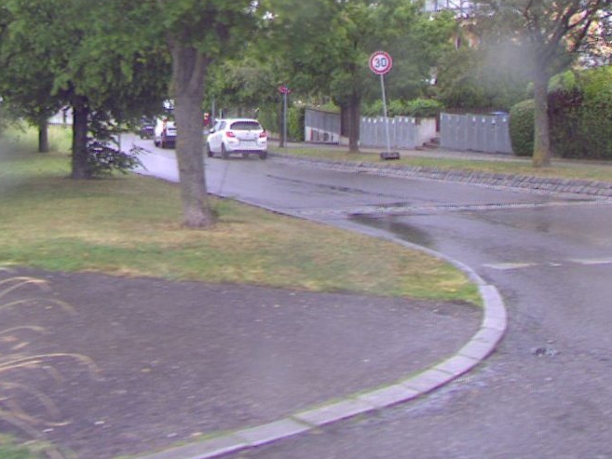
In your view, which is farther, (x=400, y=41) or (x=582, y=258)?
(x=400, y=41)

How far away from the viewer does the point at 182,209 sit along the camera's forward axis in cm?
1162

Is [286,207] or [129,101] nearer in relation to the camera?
[286,207]

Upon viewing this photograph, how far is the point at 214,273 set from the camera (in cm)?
815

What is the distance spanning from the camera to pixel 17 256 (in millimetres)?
8409

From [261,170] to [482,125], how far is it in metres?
7.71

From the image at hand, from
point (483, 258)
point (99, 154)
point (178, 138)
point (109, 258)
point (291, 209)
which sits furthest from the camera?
point (99, 154)

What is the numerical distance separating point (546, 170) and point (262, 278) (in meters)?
12.6

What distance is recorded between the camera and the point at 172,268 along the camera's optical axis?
321 inches

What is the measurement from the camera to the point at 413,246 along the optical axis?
10.2m

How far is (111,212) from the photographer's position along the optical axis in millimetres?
12165

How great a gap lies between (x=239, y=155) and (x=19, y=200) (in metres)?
20.5

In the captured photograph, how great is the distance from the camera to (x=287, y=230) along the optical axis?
10882mm

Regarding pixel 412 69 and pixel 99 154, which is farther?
pixel 412 69

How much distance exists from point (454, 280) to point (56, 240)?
376 centimetres

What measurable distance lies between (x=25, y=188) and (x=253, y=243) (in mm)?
7955

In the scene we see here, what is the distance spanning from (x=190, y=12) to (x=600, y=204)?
833 centimetres

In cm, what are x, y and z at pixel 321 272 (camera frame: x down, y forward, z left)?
(36, 850, -10)

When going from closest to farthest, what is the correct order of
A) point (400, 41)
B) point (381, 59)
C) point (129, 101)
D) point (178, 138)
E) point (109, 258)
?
point (109, 258)
point (178, 138)
point (129, 101)
point (381, 59)
point (400, 41)

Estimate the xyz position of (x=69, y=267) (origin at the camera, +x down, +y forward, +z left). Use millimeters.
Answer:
(360, 8116, 2107)

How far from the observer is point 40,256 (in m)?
8.30

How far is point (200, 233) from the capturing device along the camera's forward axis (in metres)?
10.1

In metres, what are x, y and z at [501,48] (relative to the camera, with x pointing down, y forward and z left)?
(-3.73, 20.66, -4.02)
